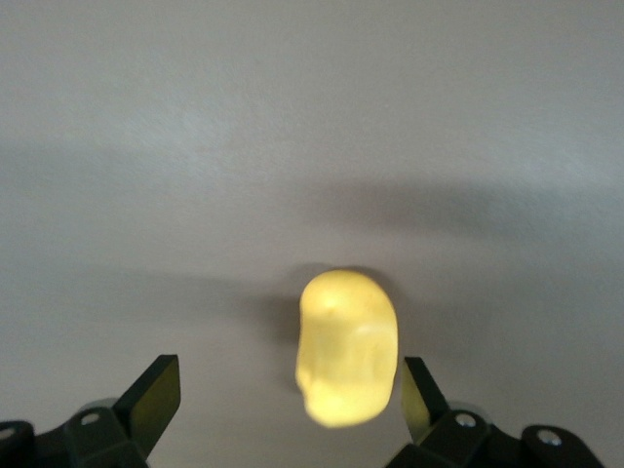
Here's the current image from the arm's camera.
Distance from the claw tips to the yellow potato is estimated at 0.035 m.
